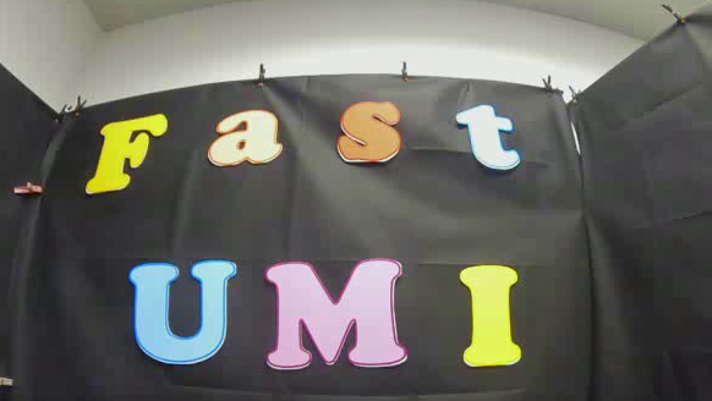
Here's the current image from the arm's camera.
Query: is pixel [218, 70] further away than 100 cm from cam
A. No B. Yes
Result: B. Yes
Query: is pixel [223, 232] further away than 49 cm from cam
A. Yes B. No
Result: A. Yes
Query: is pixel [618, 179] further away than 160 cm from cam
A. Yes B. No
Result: B. No
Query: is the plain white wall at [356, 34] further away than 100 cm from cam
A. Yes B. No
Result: A. Yes
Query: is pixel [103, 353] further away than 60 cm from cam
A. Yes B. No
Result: A. Yes
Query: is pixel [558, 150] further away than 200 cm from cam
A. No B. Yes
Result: A. No
